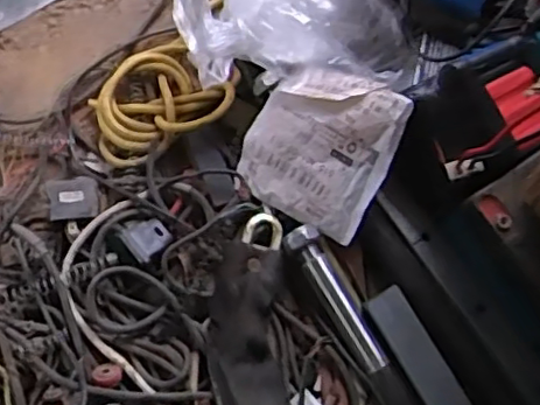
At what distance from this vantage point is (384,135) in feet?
1.501

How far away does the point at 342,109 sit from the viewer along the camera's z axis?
473 mm

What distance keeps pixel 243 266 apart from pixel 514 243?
175 millimetres

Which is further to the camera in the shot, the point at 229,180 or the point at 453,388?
the point at 229,180

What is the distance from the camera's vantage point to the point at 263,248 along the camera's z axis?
1.594 feet

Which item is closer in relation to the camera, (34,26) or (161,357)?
(161,357)

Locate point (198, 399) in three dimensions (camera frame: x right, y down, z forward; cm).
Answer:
(-4.5, 12.4, 44.7)

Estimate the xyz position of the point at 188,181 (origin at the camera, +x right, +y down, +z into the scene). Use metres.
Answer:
(-0.060, -0.016, 0.502)

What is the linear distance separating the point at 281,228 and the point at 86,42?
229 mm

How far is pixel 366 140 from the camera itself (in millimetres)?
465

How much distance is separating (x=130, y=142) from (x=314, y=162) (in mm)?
140

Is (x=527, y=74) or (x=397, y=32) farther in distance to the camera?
(x=397, y=32)

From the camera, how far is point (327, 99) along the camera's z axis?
479 millimetres

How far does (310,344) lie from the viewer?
46.8cm

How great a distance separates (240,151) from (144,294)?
4.93 inches

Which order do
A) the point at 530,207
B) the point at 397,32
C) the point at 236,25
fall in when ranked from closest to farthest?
the point at 530,207 < the point at 236,25 < the point at 397,32

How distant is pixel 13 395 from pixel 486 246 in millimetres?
313

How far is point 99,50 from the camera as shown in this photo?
0.556 metres

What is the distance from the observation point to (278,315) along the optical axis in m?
0.472

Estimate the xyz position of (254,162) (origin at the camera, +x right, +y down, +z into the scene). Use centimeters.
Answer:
(-1.1, -2.9, 49.9)

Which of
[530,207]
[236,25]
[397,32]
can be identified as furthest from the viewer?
[397,32]

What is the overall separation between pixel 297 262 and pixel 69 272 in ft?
0.519

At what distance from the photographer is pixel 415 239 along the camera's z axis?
19.06 inches
